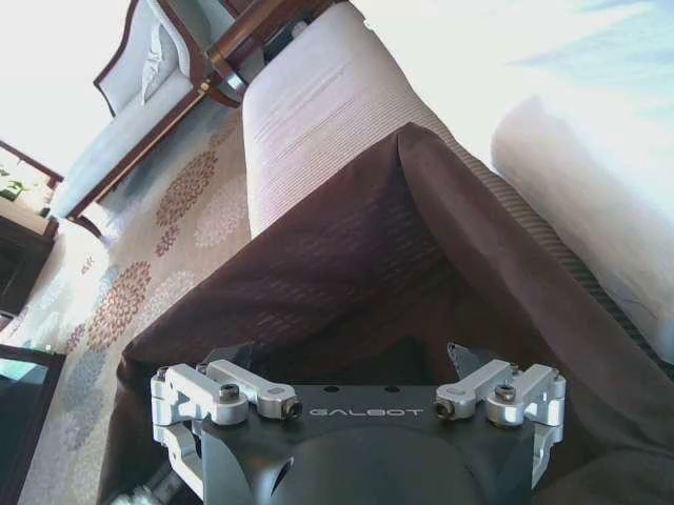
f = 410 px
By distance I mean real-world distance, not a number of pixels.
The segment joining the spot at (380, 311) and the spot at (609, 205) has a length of 27 cm.
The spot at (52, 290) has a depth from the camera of 328 cm.
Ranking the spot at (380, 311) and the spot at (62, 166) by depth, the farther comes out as the spot at (62, 166).
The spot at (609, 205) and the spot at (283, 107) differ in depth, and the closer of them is the spot at (609, 205).
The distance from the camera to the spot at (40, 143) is 331 cm.
